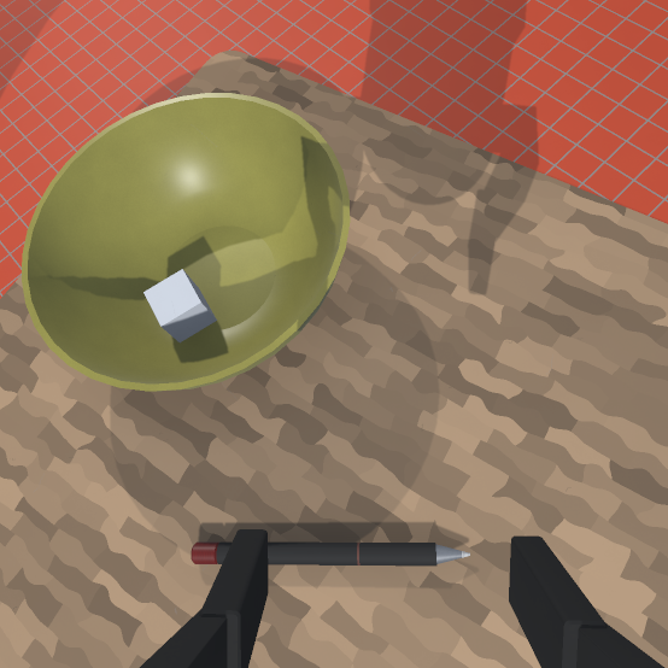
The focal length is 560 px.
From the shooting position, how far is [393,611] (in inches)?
9.15

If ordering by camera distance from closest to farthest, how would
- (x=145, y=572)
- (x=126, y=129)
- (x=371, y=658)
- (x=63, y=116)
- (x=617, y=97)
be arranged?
(x=371, y=658)
(x=145, y=572)
(x=126, y=129)
(x=617, y=97)
(x=63, y=116)

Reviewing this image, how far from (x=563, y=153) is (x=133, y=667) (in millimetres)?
324

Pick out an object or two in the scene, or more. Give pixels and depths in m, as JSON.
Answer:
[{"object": "pen", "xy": [338, 554], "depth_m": 0.235}, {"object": "block", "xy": [180, 306], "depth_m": 0.269}, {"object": "bowl", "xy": [198, 215], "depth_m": 0.314}]

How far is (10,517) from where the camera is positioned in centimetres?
27.2

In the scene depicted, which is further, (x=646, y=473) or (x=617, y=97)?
(x=617, y=97)

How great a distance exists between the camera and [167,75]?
0.37 meters

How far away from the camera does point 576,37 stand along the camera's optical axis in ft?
1.08

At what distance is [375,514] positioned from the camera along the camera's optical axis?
0.25 metres

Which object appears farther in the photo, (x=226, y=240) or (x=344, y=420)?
(x=226, y=240)

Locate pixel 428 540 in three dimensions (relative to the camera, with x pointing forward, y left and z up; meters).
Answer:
(0.240, -0.041, -0.089)

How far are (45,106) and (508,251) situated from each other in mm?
315

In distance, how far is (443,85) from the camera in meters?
0.33

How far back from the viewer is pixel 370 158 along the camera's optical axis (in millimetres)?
318

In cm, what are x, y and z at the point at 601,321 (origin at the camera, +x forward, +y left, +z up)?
(26.4, -12.6, 0.6)

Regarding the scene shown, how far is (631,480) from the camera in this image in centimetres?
23.7

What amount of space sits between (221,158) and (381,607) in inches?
9.22

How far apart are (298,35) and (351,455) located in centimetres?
27.2
